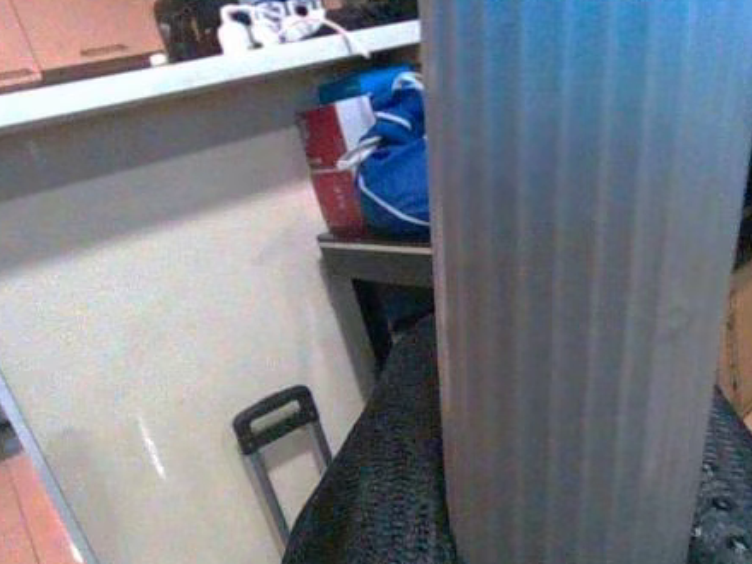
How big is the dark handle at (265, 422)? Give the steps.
True size ~ 14.3 cm
Opposite edges: (236, 436), (313, 399)
Size in pixels = sqrt((313 - 236)**2 + (436 - 399)**2) = 85 px
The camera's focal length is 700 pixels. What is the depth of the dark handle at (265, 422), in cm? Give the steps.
Distance = focal length * true size / size in pixels = 700 * 14.3 / 85 = 117.8 cm
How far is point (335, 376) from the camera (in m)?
1.327
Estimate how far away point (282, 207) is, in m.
1.230
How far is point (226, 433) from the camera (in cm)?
120.8
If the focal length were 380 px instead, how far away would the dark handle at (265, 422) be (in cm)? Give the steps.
Distance = focal length * true size / size in pixels = 380 * 14.3 / 85 = 63.9 cm
